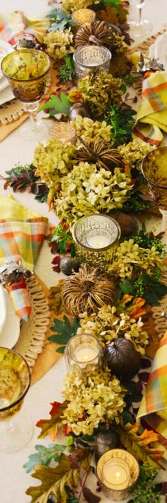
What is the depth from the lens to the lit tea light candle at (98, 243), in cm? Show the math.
Edge pixels: (87, 242), (110, 242)
Real span across the line of sight ≈ 4.4 cm
Apparent span = 110 - 87 = 23 px
Focal length ≈ 690 px
Depth = focal length · real span / apparent span = 690 · 4.4 / 23 = 132.0 cm
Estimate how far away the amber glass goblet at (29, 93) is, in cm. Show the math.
Edge pixels: (2, 59), (38, 129)
Real span across the line of sight ≈ 19.0 cm
Apparent span = √((38 - 2)² + (129 - 59)²) = 79 px
Depth = focal length · real span / apparent span = 690 · 19.0 / 79 = 165.9 cm
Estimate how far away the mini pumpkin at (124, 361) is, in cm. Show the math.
Edge pixels: (123, 337), (123, 378)
Real span across the line of sight ≈ 6.9 cm
Apparent span = 378 - 337 = 41 px
Depth = focal length · real span / apparent span = 690 · 6.9 / 41 = 116.1 cm
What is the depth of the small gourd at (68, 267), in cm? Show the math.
Edge pixels: (59, 266), (79, 266)
Real span across the line of sight ≈ 3.9 cm
Apparent span = 79 - 59 = 20 px
Depth = focal length · real span / apparent span = 690 · 3.9 / 20 = 134.6 cm
